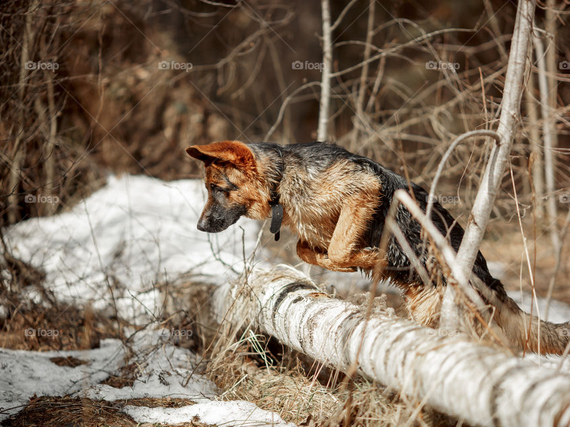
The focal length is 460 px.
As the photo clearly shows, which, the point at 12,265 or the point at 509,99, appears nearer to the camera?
the point at 509,99

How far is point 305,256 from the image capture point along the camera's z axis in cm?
425

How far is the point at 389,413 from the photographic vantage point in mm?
2615

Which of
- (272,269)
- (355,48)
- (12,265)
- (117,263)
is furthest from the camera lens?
(355,48)

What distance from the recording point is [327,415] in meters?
2.99

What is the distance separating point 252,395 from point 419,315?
1.42m

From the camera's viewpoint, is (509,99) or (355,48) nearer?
(509,99)

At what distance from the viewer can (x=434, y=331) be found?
2603 millimetres

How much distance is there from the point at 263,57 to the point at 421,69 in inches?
134

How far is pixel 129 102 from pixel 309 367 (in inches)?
274

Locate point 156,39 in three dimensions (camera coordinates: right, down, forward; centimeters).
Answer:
(-254, -346, 926)

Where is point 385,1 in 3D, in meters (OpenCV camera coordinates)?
(2.12, -4.45, 9.68)

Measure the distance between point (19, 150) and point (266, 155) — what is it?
345 centimetres

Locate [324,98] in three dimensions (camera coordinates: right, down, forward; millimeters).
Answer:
(483, -1409, 5650)

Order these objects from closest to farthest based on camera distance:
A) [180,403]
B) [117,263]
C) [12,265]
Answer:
[180,403] < [12,265] < [117,263]

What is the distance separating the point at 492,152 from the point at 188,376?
2.91m

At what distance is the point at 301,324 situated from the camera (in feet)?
11.4

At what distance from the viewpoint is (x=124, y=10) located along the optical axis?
878cm

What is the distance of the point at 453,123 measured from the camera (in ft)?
31.6

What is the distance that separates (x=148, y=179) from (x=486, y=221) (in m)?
7.48

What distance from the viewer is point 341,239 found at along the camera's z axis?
149 inches

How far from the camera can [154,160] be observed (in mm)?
9386

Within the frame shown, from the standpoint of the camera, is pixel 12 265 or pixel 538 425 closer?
pixel 538 425
